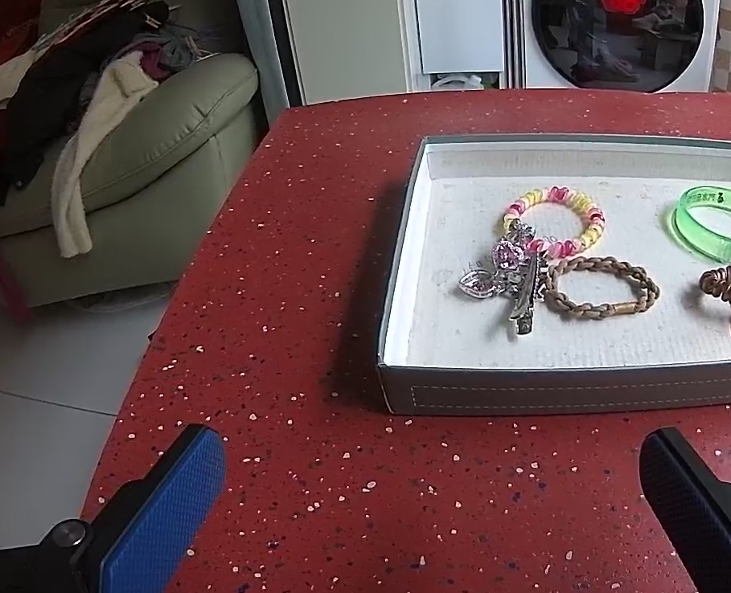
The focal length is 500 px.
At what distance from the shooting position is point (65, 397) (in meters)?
1.03

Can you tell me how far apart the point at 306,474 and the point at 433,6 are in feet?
4.34

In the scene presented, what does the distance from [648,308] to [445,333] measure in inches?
4.36

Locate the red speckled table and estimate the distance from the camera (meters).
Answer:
(425, 579), 0.165 meters

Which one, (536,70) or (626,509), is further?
(536,70)

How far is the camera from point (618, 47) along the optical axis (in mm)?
1100

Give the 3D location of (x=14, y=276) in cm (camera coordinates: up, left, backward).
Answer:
(4.4, 92.0, -105.3)

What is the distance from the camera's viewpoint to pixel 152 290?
1236 millimetres

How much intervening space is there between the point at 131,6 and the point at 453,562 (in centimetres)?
131.2

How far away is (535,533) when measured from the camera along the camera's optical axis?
169mm

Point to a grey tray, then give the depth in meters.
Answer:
(633, 383), 0.179 meters

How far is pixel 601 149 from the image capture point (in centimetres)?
31.9

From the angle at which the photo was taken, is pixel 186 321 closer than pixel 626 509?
No

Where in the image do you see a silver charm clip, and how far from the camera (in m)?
(505, 284), 0.261 m

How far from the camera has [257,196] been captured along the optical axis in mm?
401

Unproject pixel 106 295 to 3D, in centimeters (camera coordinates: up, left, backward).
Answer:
(0.0, 73.5, -126.8)

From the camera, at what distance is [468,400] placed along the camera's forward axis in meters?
0.20

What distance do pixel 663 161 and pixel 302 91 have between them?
3.184ft

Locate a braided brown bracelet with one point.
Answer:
(601,288)

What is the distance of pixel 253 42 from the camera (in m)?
1.07

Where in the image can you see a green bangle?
(718, 218)

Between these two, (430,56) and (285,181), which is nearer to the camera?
(285,181)
